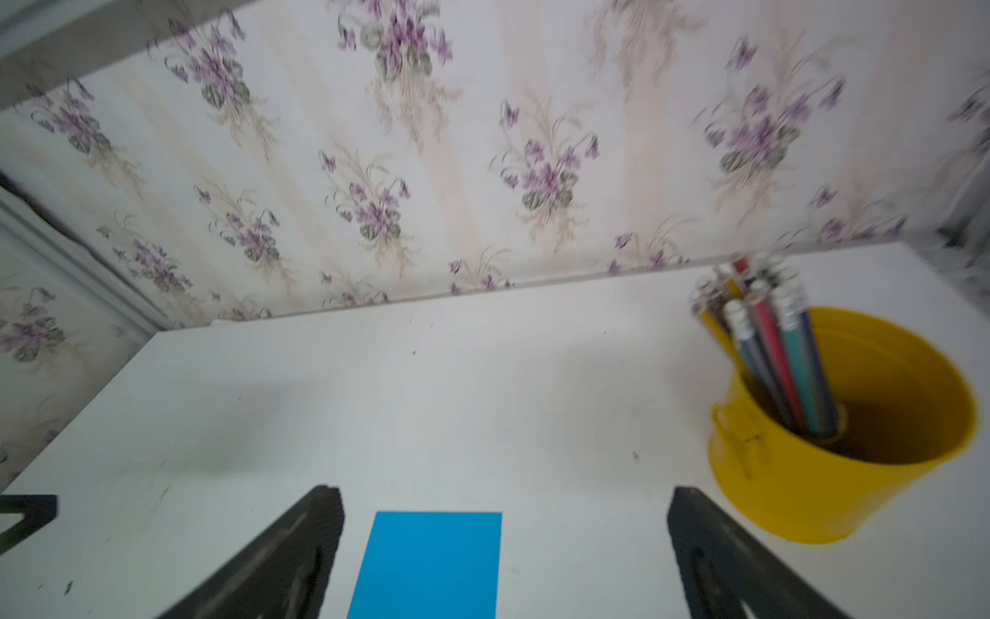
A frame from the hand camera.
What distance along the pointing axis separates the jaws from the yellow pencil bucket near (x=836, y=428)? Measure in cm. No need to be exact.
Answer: 8cm
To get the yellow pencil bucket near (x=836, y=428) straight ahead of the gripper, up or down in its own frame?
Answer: down
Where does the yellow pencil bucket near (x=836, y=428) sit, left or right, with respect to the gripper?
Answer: right
